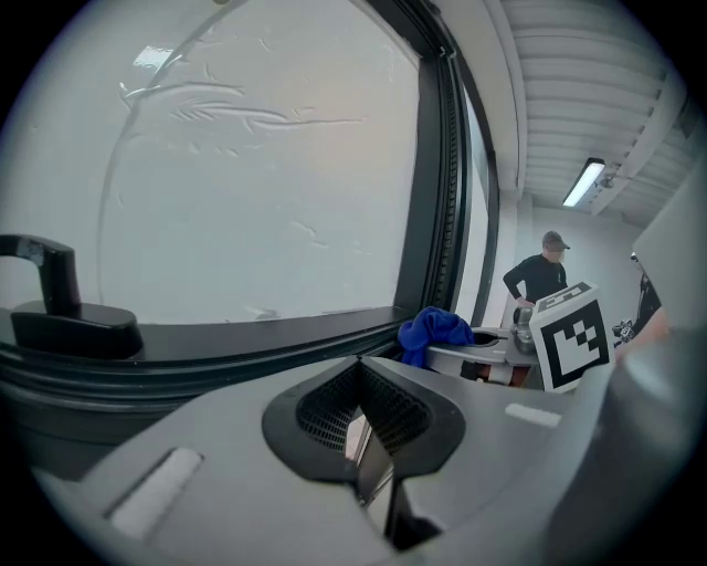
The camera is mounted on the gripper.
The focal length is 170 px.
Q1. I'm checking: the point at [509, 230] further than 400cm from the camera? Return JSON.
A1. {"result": false}

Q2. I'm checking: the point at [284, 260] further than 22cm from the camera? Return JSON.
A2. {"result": false}

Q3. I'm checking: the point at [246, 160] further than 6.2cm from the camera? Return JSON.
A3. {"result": true}

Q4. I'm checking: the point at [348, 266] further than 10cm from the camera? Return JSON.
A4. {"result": true}

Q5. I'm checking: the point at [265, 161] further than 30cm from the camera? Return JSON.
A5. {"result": false}

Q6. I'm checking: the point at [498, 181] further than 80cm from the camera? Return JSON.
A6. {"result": true}

